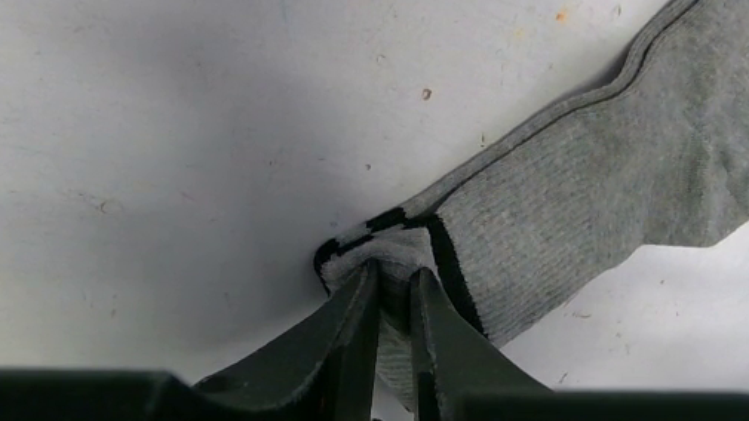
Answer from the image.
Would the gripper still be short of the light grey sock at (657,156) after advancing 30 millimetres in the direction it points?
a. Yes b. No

a

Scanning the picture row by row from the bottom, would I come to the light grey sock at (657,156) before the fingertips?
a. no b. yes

a

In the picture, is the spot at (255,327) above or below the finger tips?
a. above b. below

b

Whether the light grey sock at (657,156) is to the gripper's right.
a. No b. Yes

b

